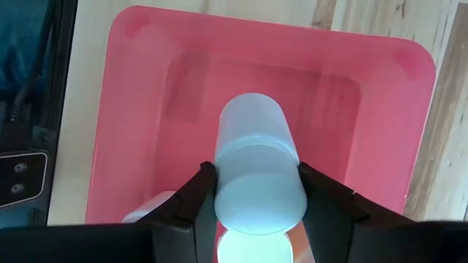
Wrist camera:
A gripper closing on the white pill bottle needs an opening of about 1.4 in.
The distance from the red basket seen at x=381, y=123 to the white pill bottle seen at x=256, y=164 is 6.0 in.
